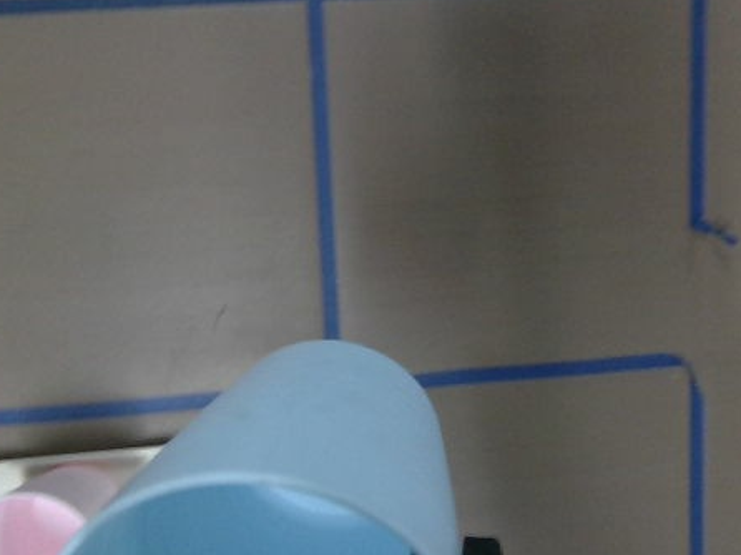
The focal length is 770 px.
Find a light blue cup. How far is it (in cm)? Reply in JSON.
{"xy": [271, 529], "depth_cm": 19.2}
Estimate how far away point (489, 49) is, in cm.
47.9
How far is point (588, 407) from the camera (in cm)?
51.1
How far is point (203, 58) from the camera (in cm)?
46.5
